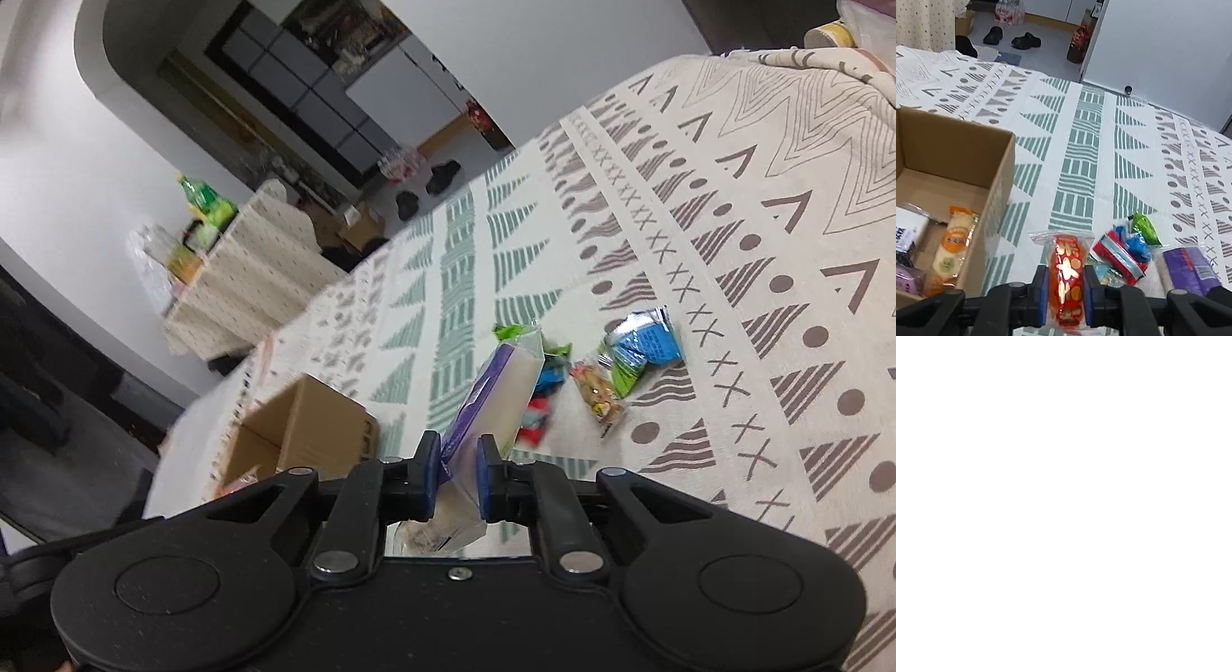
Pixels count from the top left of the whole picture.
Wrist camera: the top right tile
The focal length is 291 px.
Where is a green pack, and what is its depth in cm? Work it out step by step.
Position in the image: (1144, 228)
Opposite edges: (1132, 215), (1157, 245)
Span in the image = √((1157 - 1132)² + (245 - 215)²) = 39 px
Actual span ≈ 5.1 cm
Distance = focal length · actual span / span in the image = 291 · 5.1 / 39 = 38.1 cm
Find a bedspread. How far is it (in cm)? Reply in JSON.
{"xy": [1089, 145], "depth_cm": 49.1}
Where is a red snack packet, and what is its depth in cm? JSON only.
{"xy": [1065, 273], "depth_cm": 13.3}
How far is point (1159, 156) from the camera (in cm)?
51.9
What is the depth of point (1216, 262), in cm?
38.3
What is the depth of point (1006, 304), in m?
0.085
